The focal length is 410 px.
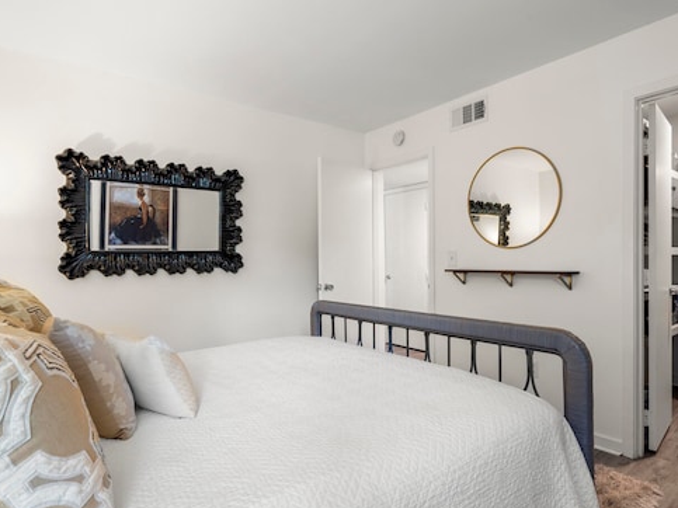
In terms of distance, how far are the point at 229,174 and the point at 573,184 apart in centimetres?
242

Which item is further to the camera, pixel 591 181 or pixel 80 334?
pixel 591 181

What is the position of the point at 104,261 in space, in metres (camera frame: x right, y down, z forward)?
(-1.51, 0.05, 2.72)

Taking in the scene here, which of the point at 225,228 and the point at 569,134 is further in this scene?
the point at 225,228

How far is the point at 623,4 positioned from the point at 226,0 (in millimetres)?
1975

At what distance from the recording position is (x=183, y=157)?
3083 millimetres

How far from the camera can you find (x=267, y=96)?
321cm

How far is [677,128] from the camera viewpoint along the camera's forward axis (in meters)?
3.69

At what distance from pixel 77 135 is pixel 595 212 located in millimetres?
3249

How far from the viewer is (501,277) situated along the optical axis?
2.96 m

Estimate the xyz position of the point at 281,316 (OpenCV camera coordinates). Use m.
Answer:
(-0.49, 0.54, 3.54)

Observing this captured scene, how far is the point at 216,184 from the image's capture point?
320 centimetres

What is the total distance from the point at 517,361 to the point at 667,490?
106cm

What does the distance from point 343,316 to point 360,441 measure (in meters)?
1.24

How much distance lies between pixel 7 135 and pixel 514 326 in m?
2.89

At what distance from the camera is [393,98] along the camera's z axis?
3.28 m

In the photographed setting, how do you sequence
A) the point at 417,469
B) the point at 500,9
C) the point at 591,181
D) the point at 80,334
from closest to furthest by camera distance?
the point at 417,469, the point at 80,334, the point at 500,9, the point at 591,181

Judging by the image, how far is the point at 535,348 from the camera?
1365 mm

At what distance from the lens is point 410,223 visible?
5.41 metres

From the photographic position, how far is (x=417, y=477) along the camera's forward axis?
890 millimetres

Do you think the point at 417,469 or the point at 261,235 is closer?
the point at 417,469

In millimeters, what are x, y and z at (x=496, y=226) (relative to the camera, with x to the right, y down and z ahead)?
(1159, -198, 3023)

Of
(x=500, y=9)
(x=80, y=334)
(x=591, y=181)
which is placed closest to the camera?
(x=80, y=334)
